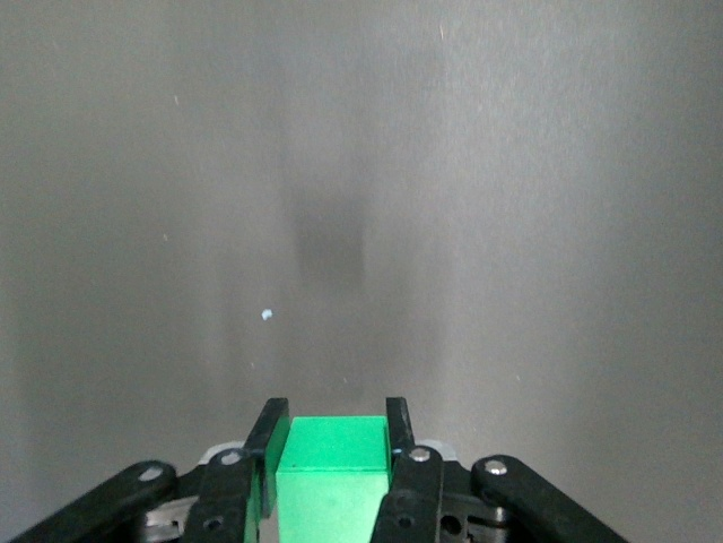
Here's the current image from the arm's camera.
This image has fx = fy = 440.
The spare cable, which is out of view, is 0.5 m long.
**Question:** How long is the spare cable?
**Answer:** The spare cable is 0.5 m long.

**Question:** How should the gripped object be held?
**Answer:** Keep a steady, even grip on its two opposite sides so it doesn't slip.

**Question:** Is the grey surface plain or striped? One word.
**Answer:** Plain

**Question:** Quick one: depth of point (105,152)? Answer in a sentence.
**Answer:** The z-distance from the camera to point (105,152) is 24.4 centimetres.

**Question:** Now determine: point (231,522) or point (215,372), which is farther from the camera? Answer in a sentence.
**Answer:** Comparing point (231,522) with point (215,372), the object at greater depth is point (215,372).

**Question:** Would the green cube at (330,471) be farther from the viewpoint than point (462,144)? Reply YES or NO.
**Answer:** NO

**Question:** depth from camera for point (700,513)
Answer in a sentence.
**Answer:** From the viewpoint of this photo, point (700,513) is 25.5 centimetres away.

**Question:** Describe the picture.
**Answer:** A black robotic gripper holds a bright green block in front of a dull grey metallic-looking surface with a few tiny pale specks on it.

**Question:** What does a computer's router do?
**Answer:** A router directs data between networks, such as a home network and the internet.

